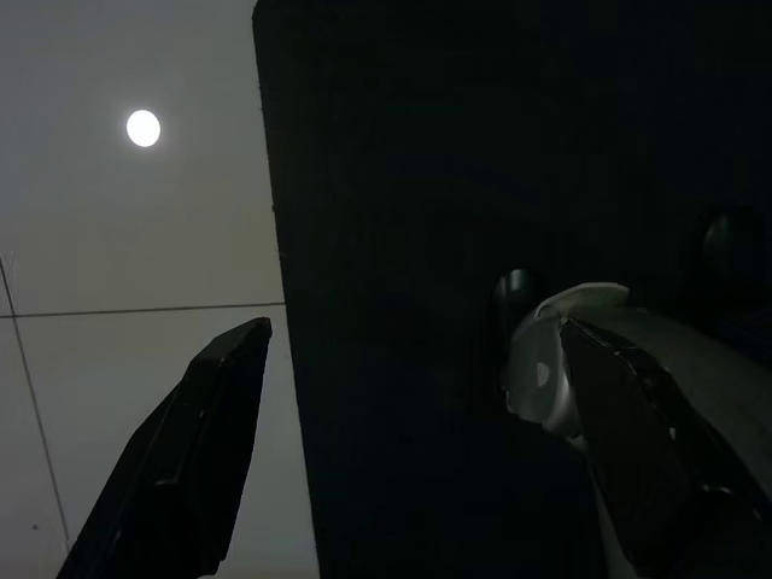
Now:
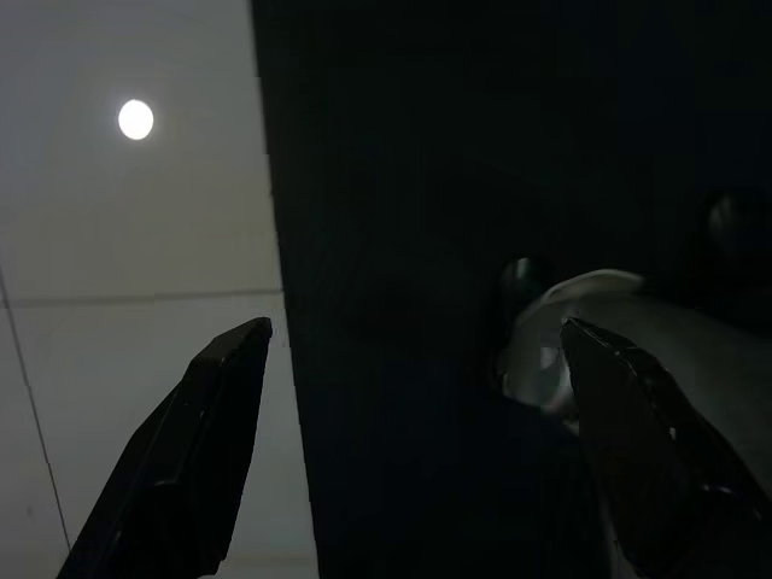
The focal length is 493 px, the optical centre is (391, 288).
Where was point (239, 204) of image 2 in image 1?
[242, 215]
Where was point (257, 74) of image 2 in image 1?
[261, 89]
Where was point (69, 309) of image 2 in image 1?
[74, 317]
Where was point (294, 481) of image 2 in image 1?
[293, 491]
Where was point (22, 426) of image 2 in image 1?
[25, 432]
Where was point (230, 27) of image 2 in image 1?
[236, 43]
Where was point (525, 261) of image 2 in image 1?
[518, 273]
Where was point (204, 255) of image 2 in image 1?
[207, 265]
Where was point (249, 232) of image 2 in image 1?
[251, 243]
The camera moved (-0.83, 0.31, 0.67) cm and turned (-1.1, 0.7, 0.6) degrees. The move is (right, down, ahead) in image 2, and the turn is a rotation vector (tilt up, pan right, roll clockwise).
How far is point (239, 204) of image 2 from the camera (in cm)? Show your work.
In image 1: (242, 215)
Lens distortion: small
Corrected for the turn = (242, 215) rotated by (1.1, -0.7, -0.6) degrees = (234, 207)
Parallax in x = 234 - 239 = -5 px, too small to triangulate
Estimated depth ≈ 62.3 cm
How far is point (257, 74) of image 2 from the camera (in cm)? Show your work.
In image 1: (261, 89)
Lens distortion: small
Corrected for the turn = (261, 89) rotated by (1.1, -0.7, -0.6) degrees = (251, 79)
Parallax in x = 251 - 257 = -6 px, too small to triangulate
Estimated depth ≈ 58.8 cm
